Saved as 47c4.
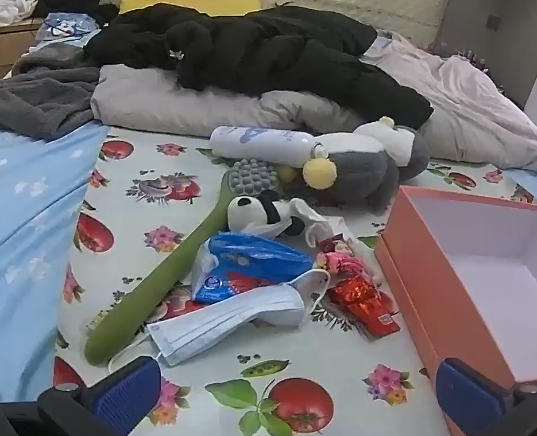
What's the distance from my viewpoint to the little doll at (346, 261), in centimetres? 57.2 centimeters
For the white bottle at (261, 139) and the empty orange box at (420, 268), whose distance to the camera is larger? The white bottle
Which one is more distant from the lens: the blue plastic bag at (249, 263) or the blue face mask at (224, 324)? The blue plastic bag
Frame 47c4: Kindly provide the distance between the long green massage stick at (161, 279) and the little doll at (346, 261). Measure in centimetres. 24.4 centimeters
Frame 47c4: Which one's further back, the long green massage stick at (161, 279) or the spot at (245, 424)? The long green massage stick at (161, 279)
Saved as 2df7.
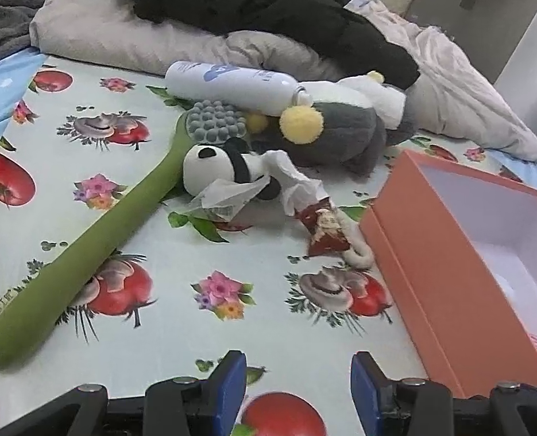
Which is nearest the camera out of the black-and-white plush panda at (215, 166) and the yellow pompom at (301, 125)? The black-and-white plush panda
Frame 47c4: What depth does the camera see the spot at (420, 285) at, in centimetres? 51.0 centimeters
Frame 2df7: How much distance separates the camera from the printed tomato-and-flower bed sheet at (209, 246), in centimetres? 43.4 centimeters
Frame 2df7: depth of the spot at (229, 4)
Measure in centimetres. 73.3 centimeters
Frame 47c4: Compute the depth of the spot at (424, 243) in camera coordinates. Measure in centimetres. 51.2 centimeters
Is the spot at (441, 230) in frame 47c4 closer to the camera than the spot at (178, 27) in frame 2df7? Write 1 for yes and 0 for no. 1
